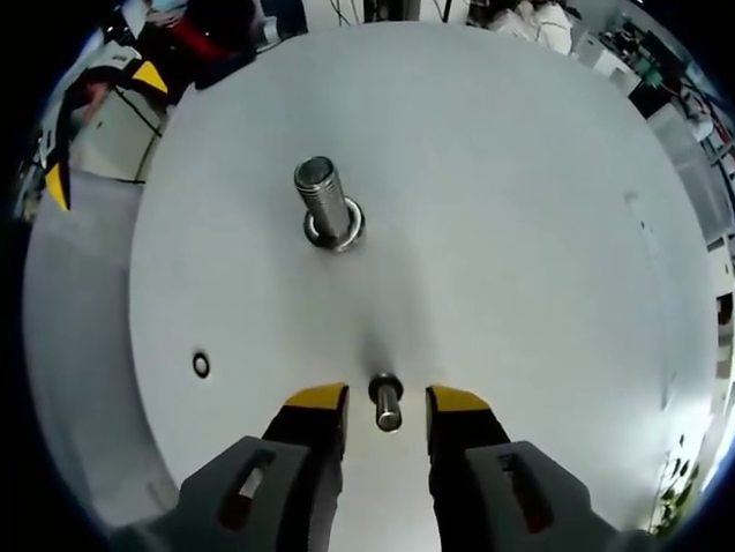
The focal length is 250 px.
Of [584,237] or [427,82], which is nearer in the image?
[584,237]

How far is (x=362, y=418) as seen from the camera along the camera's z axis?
0.13m

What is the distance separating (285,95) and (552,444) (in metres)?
0.41

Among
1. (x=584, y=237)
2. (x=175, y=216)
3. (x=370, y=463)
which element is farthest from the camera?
(x=175, y=216)

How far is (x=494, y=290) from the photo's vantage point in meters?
0.14

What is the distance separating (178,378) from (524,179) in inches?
12.87

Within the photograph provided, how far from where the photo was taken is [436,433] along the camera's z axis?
0.223 ft

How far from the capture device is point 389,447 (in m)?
0.12

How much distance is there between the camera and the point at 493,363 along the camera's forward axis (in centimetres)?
13.3

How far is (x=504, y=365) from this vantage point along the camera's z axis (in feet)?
0.43

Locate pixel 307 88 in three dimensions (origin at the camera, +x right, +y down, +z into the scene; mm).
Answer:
(-67, -205, 204)

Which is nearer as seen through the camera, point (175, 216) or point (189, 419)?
point (189, 419)

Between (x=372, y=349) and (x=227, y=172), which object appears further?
(x=227, y=172)

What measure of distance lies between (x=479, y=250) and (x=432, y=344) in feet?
0.23

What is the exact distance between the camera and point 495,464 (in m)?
0.04

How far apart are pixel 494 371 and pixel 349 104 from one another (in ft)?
0.82

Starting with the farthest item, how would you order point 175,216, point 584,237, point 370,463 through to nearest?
1. point 175,216
2. point 584,237
3. point 370,463

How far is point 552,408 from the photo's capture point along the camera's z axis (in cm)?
12.0

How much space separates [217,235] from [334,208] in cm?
11.6

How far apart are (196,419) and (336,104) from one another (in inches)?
11.83

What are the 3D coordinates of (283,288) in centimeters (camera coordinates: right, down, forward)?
(-5.4, 0.8, 15.2)

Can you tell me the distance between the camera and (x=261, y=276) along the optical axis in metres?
0.15

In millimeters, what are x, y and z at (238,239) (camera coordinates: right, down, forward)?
(-96, -27, 163)
